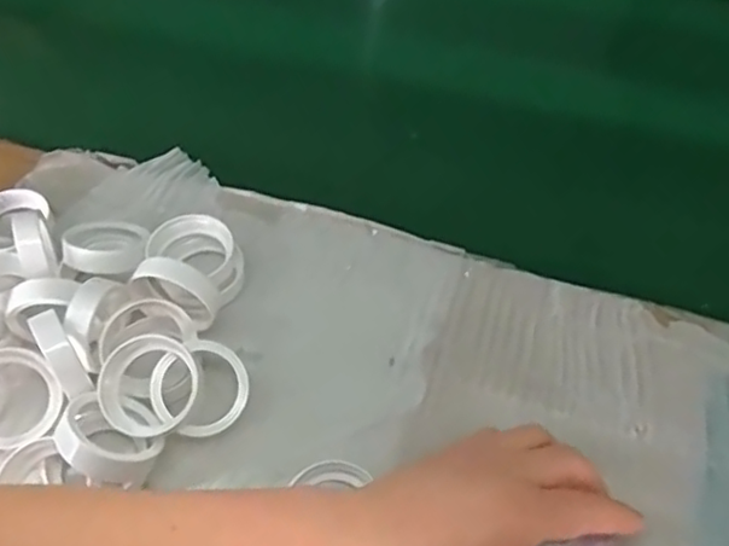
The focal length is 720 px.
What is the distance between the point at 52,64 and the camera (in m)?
1.268

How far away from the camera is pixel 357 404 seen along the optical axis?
1.350ft

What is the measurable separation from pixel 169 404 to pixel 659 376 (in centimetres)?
28.3

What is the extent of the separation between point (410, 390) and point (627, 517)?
13.1 centimetres

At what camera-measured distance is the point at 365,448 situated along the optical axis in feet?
1.301

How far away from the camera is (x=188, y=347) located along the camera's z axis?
401mm

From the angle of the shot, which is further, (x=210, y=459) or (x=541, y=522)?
(x=210, y=459)

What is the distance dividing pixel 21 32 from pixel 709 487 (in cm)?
125.6

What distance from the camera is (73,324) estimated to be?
0.393 m

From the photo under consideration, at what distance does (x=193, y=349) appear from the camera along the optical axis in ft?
1.322

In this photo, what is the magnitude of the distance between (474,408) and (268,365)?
0.406 ft

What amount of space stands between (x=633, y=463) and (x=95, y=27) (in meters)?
1.076

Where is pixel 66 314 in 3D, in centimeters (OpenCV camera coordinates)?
(-16.1, 2.3, 39.1)

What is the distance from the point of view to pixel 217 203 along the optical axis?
505 mm

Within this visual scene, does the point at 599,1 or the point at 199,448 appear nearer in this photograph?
the point at 199,448

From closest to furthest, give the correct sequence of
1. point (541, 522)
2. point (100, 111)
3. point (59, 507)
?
point (59, 507), point (541, 522), point (100, 111)

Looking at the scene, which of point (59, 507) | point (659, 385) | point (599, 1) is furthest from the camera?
point (599, 1)

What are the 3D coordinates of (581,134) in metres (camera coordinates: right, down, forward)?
(0.168, -0.107, 0.560)

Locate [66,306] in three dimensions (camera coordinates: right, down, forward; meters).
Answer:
(-0.162, 0.018, 0.394)

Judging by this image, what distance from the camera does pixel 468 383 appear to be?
1.367 ft

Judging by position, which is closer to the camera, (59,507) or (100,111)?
(59,507)

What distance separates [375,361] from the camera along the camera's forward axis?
427 millimetres

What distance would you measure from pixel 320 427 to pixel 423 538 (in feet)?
0.395
